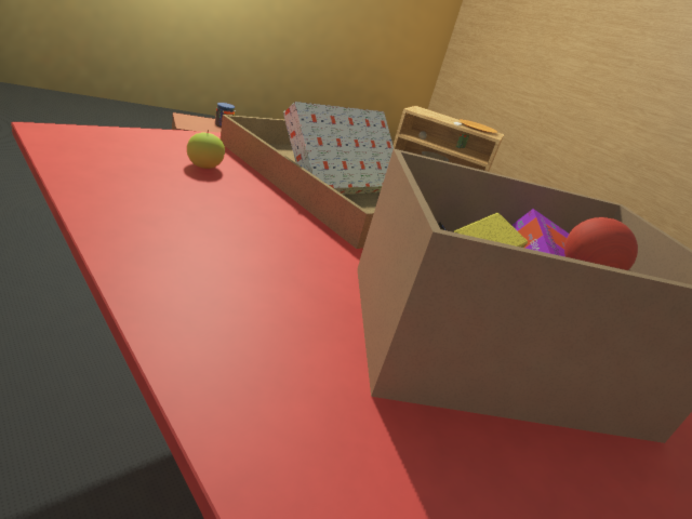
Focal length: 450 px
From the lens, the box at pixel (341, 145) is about 41.7 inches away.
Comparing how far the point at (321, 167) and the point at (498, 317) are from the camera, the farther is the point at (321, 167).
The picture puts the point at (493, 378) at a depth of 20.5 inches.
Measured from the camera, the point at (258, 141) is 42.3 inches away.
